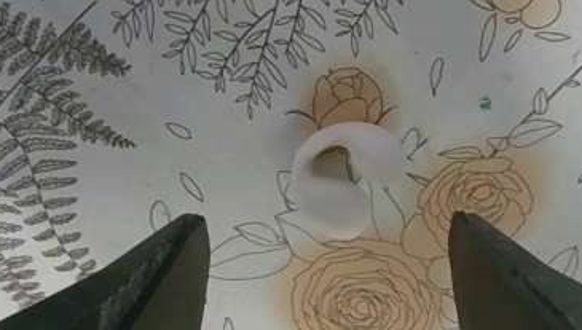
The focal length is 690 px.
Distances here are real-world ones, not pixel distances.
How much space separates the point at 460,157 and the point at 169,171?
2.73 inches

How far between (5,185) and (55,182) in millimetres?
13

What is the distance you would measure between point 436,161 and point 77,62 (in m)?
0.085

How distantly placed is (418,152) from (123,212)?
0.245 ft

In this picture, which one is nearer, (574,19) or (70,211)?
(574,19)

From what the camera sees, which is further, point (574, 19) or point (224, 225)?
point (224, 225)

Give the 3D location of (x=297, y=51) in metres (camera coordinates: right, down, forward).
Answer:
(0.002, -0.025, 0.152)

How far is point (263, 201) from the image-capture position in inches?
6.71

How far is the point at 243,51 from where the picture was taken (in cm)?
15.3

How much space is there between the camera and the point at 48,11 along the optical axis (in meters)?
0.153

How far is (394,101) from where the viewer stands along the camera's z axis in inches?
6.08

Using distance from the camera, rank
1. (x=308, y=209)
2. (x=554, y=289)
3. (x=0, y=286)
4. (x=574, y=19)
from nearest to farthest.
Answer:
1. (x=554, y=289)
2. (x=574, y=19)
3. (x=308, y=209)
4. (x=0, y=286)

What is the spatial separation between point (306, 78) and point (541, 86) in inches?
2.05

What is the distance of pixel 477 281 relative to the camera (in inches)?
4.79

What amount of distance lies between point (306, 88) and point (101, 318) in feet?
0.258

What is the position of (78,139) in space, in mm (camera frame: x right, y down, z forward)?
(-50, -6, 168)

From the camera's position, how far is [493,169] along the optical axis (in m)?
0.160

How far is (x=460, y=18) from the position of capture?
144 mm

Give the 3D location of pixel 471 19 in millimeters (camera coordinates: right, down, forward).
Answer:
(39, -31, 144)

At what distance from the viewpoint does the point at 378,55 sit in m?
0.150

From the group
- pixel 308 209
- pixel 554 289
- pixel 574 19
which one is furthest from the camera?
pixel 308 209

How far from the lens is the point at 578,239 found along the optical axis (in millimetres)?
167
